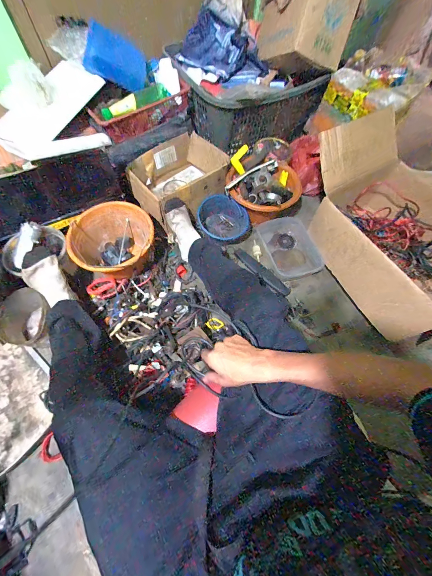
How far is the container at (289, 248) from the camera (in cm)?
95.3
